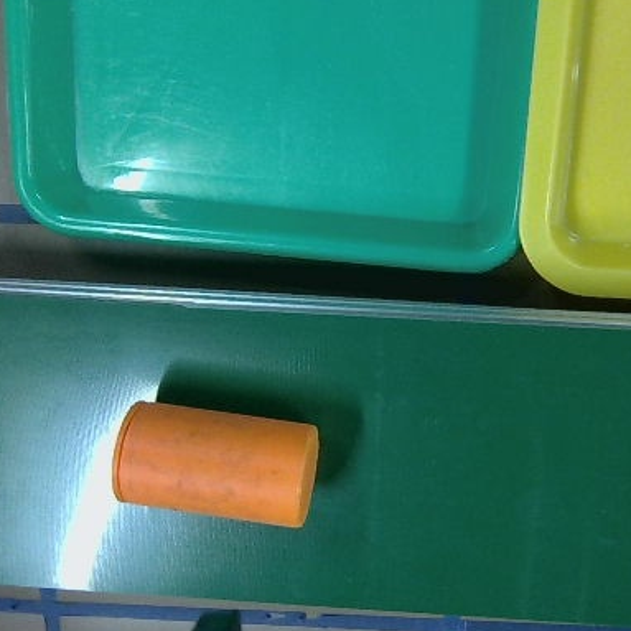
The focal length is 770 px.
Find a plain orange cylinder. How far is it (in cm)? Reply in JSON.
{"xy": [221, 463], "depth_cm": 32.1}
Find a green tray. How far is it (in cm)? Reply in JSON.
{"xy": [320, 104], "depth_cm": 37.7}
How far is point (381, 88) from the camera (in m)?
0.374
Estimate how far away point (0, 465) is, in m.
0.361
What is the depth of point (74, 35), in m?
0.373
